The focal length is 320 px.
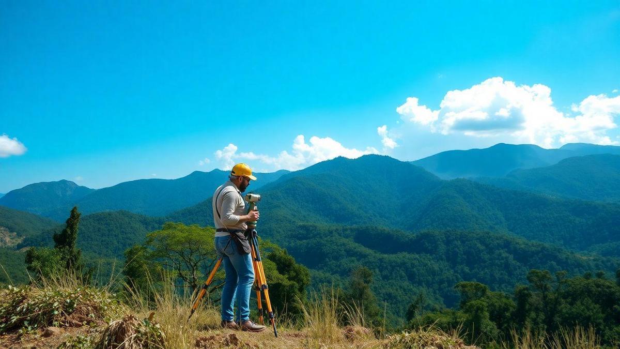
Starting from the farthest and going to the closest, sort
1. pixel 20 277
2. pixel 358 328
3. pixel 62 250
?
pixel 20 277 > pixel 62 250 > pixel 358 328

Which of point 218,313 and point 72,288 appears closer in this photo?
point 72,288

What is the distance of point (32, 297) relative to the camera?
342cm

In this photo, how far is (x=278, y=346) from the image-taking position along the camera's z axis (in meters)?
3.38

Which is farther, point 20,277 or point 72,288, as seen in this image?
point 20,277

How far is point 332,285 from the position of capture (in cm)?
388

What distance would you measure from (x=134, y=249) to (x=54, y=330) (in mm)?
18114

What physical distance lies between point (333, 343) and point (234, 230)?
5.41 feet

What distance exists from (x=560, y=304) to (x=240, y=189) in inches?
1742

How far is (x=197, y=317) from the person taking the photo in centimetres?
368

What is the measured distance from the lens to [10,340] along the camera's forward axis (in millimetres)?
2992

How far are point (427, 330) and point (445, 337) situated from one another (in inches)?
9.3

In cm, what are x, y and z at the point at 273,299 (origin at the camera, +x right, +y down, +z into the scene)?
(-282, 954, 2472)

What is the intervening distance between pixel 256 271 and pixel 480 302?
34698 mm

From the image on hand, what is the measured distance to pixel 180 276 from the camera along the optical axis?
16094 mm

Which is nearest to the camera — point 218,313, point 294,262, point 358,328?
point 358,328

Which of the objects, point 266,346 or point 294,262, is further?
point 294,262

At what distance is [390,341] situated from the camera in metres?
3.26

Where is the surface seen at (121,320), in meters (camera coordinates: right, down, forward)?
(-1.51, 1.17, 2.60)

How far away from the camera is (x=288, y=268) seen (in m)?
27.3

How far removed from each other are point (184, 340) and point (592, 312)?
4164 centimetres

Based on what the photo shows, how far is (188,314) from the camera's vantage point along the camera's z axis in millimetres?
3391

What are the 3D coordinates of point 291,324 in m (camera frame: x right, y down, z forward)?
(-0.27, 2.24, 4.83)
